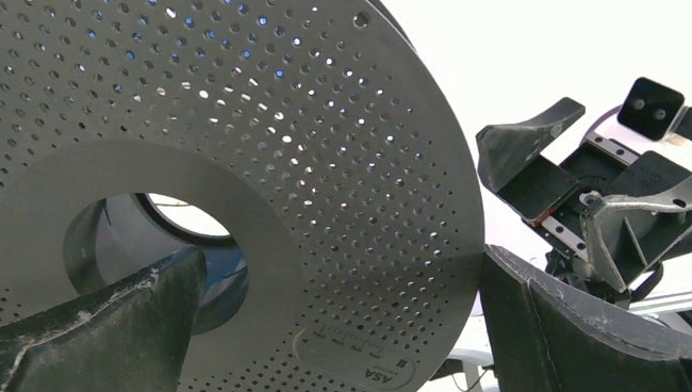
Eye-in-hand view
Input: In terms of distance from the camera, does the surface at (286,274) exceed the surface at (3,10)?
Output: yes
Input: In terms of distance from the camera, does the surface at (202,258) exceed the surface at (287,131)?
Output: yes
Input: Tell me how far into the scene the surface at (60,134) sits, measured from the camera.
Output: ~12.1 centimeters
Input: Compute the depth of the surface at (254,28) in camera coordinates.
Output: ~11.0 centimeters
